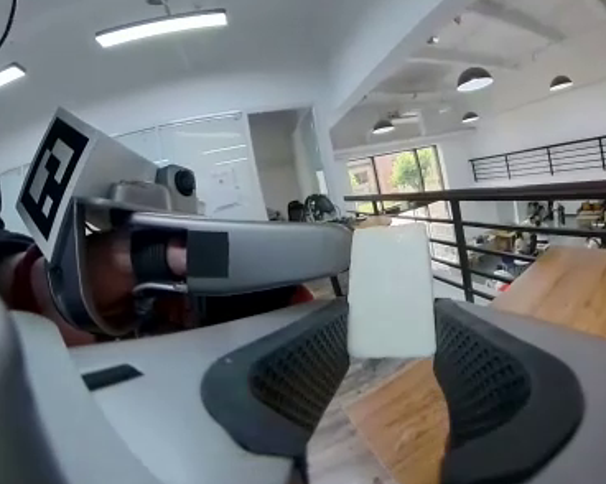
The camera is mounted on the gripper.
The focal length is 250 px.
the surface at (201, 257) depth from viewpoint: 0.1 metres
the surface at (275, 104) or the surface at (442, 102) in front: the surface at (275, 104)
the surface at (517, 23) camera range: 2.0 metres
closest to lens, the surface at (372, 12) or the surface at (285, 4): the surface at (372, 12)
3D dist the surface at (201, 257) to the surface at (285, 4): 3.4 metres
